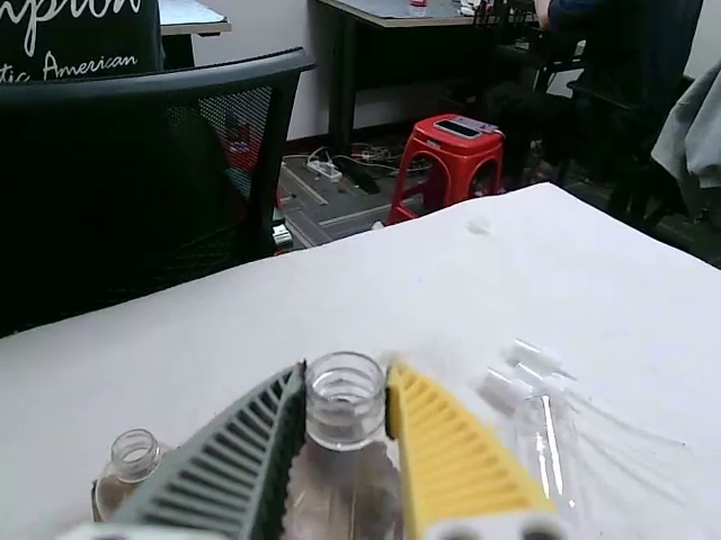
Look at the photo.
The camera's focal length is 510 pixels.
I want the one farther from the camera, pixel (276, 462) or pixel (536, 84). Pixel (536, 84)
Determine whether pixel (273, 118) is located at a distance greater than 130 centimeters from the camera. Nope
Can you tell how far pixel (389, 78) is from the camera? Approximately 230.1 centimeters
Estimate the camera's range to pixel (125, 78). Approximately 44.4 centimeters
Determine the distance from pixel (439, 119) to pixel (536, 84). Approximately 42.9 centimeters
